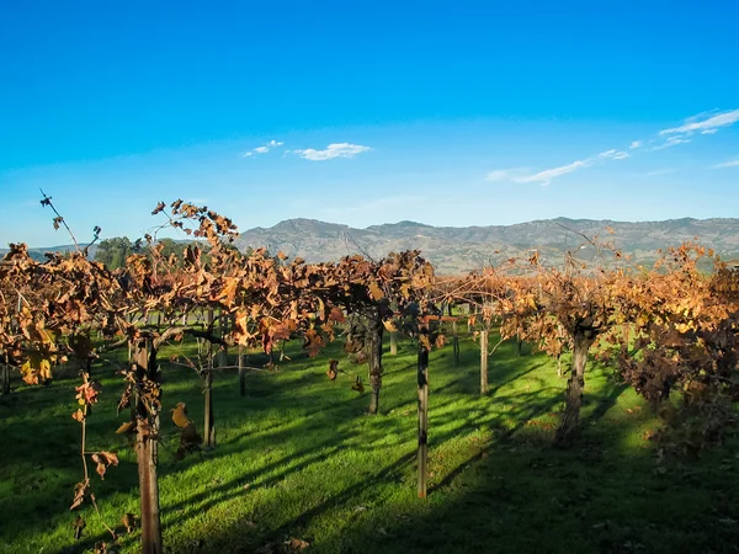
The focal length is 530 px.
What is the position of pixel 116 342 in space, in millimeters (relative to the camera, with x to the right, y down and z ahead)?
(-2967, 772, 6160)

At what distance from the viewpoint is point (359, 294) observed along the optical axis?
249 inches

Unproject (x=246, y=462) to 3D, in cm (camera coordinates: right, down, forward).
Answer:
(-324, 490, 1388)

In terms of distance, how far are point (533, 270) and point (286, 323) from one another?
1012cm

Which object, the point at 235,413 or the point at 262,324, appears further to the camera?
the point at 235,413

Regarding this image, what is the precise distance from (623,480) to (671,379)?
8.63 m

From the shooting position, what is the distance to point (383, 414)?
19594 mm

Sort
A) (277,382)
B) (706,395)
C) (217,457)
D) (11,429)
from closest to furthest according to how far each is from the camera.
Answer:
1. (706,395)
2. (217,457)
3. (11,429)
4. (277,382)

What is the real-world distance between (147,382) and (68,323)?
119cm

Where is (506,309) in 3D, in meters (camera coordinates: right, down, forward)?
(3.26, 0.77, 12.48)

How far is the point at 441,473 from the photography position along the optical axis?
42.2ft

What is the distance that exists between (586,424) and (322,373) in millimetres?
14230

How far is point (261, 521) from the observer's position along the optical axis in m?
10.2

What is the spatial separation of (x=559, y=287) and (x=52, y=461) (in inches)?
573

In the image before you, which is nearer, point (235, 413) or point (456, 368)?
point (235, 413)

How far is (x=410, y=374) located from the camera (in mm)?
27672

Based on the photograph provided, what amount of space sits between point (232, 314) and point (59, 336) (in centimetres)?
168

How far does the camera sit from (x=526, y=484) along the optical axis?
1209 cm

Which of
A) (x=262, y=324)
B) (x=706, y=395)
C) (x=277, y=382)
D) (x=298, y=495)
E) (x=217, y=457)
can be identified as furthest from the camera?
(x=277, y=382)

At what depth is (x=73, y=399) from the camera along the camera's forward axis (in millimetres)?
21422

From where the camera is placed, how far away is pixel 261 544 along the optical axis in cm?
931

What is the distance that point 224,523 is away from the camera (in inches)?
398

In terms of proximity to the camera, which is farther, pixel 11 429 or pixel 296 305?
pixel 11 429
